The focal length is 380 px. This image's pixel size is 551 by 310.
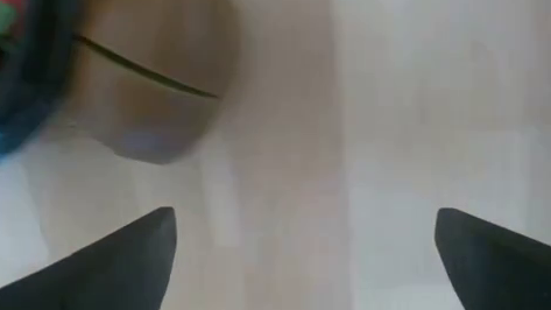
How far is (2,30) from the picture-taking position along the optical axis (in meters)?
0.12

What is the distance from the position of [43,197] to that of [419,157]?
0.16m

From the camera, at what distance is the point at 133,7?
0.349 feet

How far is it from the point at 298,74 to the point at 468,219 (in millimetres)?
81

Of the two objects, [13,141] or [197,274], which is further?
[197,274]

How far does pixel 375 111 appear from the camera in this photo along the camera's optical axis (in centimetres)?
15.1

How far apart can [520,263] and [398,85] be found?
0.09 m

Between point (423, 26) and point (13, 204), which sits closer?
point (423, 26)

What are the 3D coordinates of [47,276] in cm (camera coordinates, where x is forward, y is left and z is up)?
(6.2, 3.9, -2.1)

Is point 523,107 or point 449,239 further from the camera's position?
point 523,107

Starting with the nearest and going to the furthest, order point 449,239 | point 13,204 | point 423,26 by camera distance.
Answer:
point 449,239, point 423,26, point 13,204

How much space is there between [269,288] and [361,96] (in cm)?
9.3

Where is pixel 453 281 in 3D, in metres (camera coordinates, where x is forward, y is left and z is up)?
(0.099, -0.046, -0.033)

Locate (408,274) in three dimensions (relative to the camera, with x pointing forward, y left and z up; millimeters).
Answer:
(165, -58, -52)

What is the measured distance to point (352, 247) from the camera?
16.4cm

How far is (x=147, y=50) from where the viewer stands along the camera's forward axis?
0.348ft

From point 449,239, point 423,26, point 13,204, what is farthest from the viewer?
point 13,204

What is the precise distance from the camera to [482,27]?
0.14 m

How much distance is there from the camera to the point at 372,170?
6.14 inches

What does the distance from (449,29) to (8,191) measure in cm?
19.6

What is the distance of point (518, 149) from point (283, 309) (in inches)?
4.68

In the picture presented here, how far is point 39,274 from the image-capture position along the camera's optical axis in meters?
0.06

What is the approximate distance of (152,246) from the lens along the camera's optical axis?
0.307 feet
